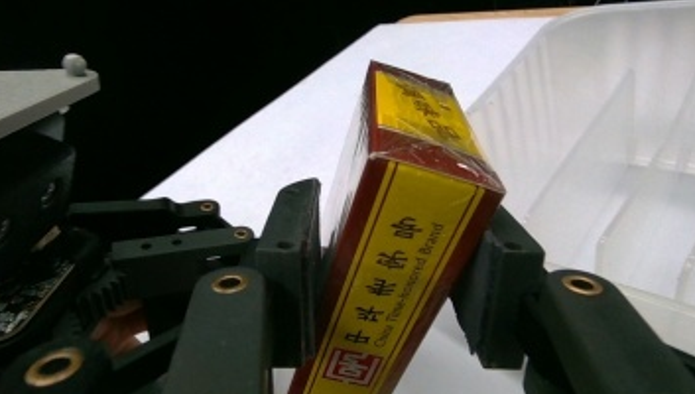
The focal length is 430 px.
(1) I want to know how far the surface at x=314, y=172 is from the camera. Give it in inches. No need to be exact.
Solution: approximately 15in
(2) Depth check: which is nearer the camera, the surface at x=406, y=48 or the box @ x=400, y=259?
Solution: the box @ x=400, y=259
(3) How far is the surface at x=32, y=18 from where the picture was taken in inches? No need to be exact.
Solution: approximately 34in
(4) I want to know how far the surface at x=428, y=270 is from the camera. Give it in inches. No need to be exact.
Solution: approximately 3in
